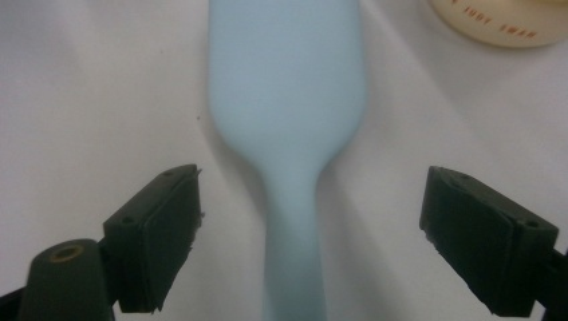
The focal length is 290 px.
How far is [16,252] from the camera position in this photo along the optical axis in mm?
148

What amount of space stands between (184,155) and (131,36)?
90 mm

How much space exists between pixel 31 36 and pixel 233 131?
0.545 ft

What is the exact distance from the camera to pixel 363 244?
0.146 metres

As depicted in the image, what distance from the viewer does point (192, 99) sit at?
0.170 metres

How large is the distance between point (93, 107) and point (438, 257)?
20.6 cm

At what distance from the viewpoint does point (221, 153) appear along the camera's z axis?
161 millimetres

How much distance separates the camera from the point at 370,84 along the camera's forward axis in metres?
0.169

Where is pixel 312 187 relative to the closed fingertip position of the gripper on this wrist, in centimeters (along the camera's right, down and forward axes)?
(0.4, 0.5, 1.1)

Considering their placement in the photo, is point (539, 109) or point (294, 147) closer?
point (294, 147)

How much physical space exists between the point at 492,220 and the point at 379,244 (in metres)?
0.082

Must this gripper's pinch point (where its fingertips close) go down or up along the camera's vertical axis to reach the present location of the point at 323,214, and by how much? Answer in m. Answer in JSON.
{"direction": "down", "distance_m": 0.021}

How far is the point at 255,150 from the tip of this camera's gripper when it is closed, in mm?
26

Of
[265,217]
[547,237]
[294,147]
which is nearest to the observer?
[547,237]

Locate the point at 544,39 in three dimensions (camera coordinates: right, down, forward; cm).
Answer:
(14.0, -6.5, 15.5)

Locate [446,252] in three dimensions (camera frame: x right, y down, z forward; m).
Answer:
(0.047, 0.026, 0.083)

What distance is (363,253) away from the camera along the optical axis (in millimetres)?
144

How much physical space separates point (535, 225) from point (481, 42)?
15.5cm

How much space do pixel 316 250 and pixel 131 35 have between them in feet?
0.568

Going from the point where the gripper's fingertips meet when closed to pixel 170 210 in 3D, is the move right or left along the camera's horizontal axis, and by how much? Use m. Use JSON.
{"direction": "left", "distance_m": 0.038}

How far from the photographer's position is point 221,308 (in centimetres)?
14.0

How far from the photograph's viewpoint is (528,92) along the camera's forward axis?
0.165 meters

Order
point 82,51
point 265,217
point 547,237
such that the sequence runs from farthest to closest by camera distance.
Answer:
point 82,51 > point 265,217 > point 547,237

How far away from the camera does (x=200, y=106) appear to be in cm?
16.9

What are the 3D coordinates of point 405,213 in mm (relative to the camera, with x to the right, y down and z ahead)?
(62, 27, 149)

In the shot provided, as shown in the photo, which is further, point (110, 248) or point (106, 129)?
point (106, 129)

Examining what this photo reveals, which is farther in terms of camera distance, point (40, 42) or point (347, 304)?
point (40, 42)
